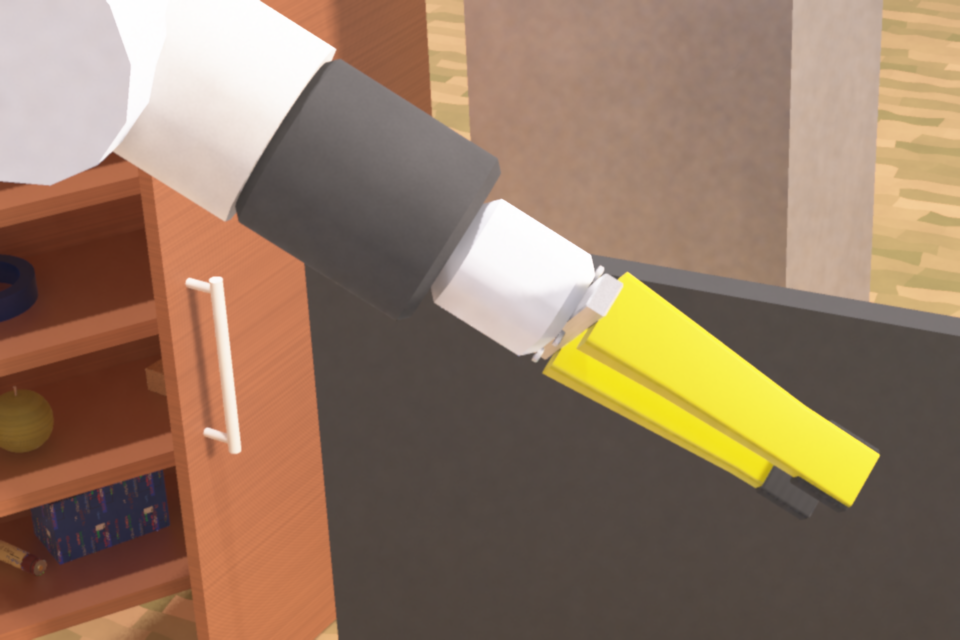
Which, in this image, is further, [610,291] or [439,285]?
[439,285]

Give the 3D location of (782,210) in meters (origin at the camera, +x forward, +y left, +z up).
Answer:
(1.800, -0.244, 0.088)

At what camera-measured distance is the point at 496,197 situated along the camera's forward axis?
1.916 m

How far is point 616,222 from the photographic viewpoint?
1.874 meters

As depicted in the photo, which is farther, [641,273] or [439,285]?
[641,273]

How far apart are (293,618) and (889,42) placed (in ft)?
5.653

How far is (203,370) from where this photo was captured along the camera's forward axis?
1.918 metres

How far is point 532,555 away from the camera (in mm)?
1379

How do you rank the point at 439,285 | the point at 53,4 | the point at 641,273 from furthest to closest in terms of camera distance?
the point at 641,273, the point at 439,285, the point at 53,4

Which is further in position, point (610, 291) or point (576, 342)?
point (576, 342)

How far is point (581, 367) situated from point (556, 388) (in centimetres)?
65.7

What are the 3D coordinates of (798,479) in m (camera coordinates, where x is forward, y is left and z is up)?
(0.617, -0.088, -0.044)

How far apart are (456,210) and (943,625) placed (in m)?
0.742

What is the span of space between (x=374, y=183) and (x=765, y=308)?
0.646m

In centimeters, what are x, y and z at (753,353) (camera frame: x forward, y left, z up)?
(124.2, -15.2, -1.9)

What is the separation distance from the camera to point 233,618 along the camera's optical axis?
2044 mm

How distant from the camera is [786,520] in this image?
1.284 m

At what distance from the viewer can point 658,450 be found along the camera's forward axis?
1.301 metres

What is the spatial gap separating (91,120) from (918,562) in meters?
0.772

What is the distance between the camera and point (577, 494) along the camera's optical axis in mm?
1342

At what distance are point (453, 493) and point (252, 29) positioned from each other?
0.797 m

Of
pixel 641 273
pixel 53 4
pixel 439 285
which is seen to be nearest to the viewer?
pixel 53 4

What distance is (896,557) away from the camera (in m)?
1.262
